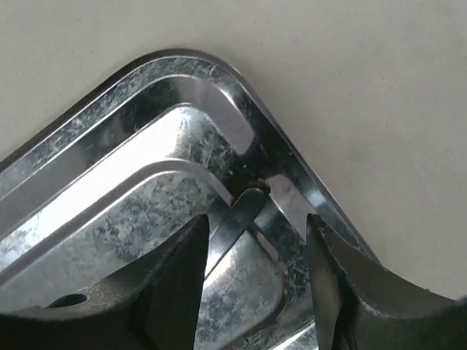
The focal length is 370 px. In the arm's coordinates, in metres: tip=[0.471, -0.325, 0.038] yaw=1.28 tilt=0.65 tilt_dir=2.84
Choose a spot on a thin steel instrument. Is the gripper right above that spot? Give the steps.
Thin steel instrument: pixel (237, 223)
Going straight down, the gripper lands at: (259, 207)
Offset right in the image ≈ -0.009 m
Offset up in the image ≈ -0.007 m
Image right, in the arm's axes = (cos(yaw), sin(yaw)) = (cos(1.28), sin(1.28)) = (0.287, 0.958)
Image up, in the arm's axes = (-sin(yaw), cos(yaw)) = (-0.958, 0.287)
Move = offset right × image right + offset up × image up = -0.009 × (0.287, 0.958) + (-0.007) × (-0.958, 0.287) = (0.004, -0.011) m
Goal = tip + move = (0.471, -0.325) + (0.004, -0.011) = (0.475, -0.336) m
Length of the move = √(0.004² + (-0.011)²) = 0.012 m
Lined up (within 0.02 m)? 0.012 < 0.02, so yes
